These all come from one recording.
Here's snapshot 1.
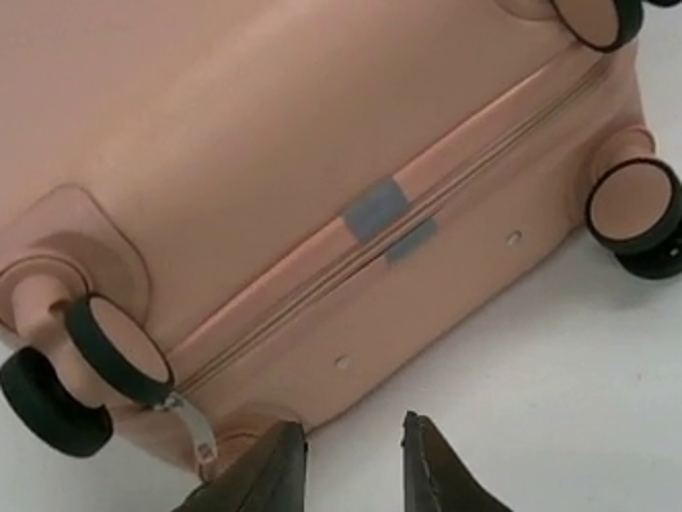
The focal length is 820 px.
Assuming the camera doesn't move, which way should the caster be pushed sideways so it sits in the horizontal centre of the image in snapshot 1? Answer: right
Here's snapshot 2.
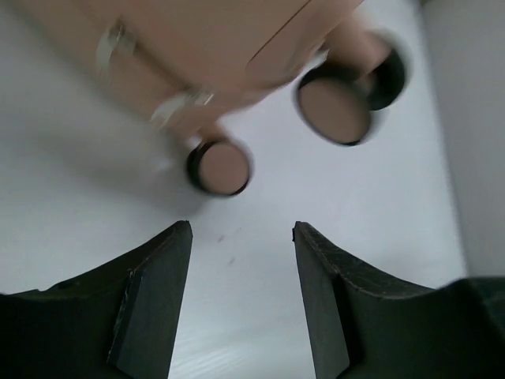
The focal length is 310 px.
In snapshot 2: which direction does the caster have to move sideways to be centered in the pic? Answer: left
